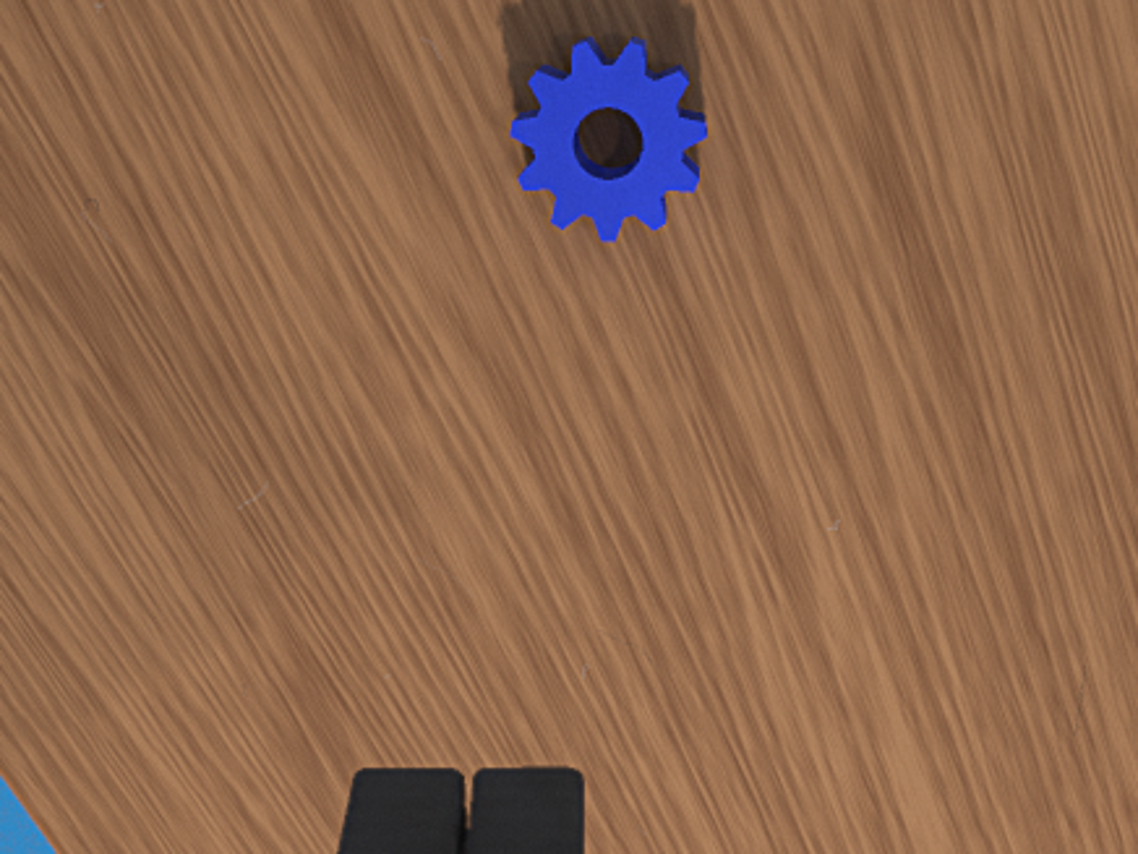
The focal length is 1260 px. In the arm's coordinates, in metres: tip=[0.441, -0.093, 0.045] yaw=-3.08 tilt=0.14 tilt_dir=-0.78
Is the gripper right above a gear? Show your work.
Gear: pixel (583, 173)
Where the gripper would land: (579, 408)
Offset right in the picture ≈ 0.001 m
Offset up in the picture ≈ 0.045 m
Picture right, in the arm's axes = (cos(yaw), sin(yaw)) = (cos(-3.08), sin(-3.08)) = (-0.998, -0.062)
Picture up, in the arm's axes = (-sin(yaw), cos(yaw)) = (0.062, -0.998)
Move = offset right · picture right + offset up · picture up = 0.001 · (-0.998, -0.062) + 0.045 · (0.062, -0.998) = (0.002, -0.045) m
New position = tip + move = (0.441, -0.093) + (0.002, -0.045) = (0.443, -0.138) m
Distance to move = √(0.002² + (-0.045)²) = 0.045 m
Lined up (within 0.02 m)? 0.045 ≥ 0.02, so no
